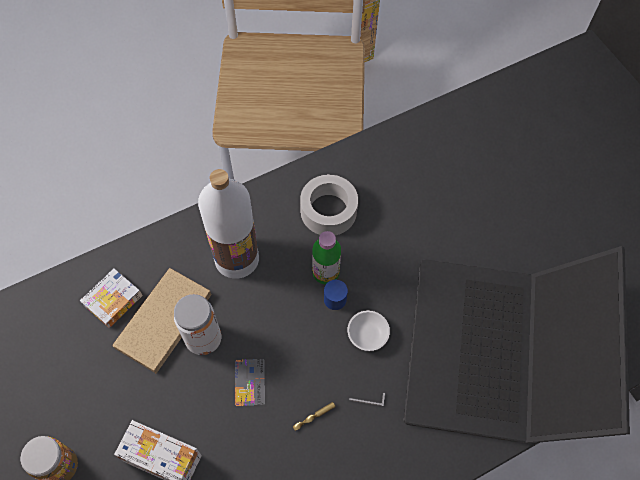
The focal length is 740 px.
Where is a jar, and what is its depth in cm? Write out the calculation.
Position in the image: (197, 324)
Opposite edges: (180, 333), (214, 316)
Size in the image = √((214 − 180)² + (333 − 316)²) = 38 px
Real size ≈ 6.5 cm
Depth = focal length × real size ÷ size in the image = 740 × 6.5 ÷ 38 = 126.6 cm
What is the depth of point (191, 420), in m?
1.328
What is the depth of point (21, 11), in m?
2.949
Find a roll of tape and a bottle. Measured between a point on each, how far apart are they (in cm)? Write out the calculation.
Roll of tape: at (323, 189), depth ≈ 151.2 cm
Bottle: at (326, 258), depth ≈ 134.8 cm
Offset in the image plane ≈ 13.7 cm
Depth offset = 151.2 − 134.8 = 16.4 cm
Straight-line distance = √(offset in the image plane² + depth offset²) = √(13.7² + 16.4²) = 21.4 cm
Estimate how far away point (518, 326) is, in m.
1.398
